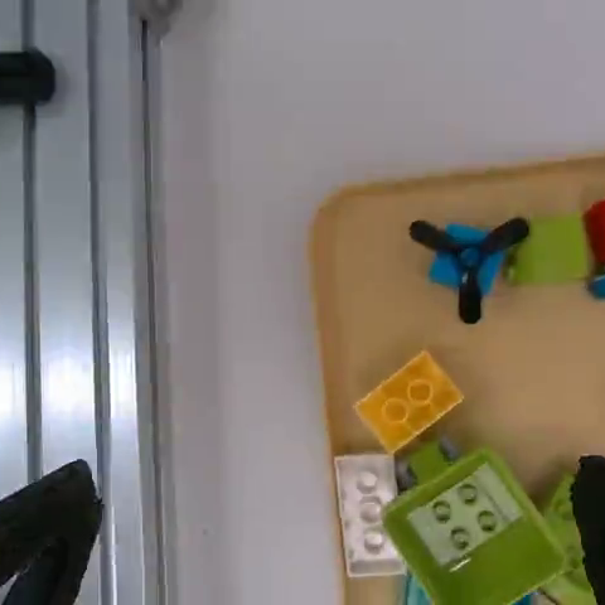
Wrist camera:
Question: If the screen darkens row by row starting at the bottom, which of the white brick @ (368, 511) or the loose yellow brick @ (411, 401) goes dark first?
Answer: the white brick

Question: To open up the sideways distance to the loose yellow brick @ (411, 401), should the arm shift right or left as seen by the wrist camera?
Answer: left

